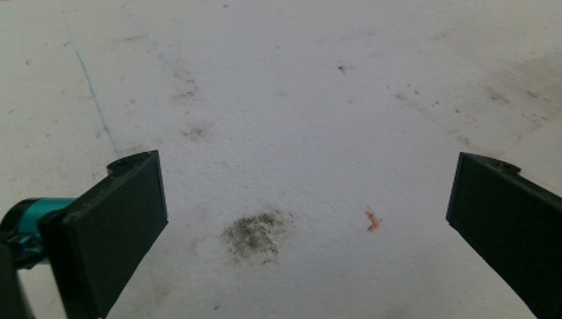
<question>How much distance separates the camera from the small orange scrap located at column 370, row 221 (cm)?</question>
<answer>Close to 14.2 cm.</answer>
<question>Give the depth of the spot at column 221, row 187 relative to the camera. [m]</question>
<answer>That's 0.150 m.</answer>
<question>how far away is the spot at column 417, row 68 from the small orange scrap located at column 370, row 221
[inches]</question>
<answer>They're about 6.3 in apart.</answer>
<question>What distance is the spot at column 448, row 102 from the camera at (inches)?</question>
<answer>Roughly 8.4 in from the viewpoint.</answer>
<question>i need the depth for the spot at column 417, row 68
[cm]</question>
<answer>Approximately 24.4 cm.</answer>
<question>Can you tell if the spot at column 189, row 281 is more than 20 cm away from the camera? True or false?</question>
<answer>False.</answer>
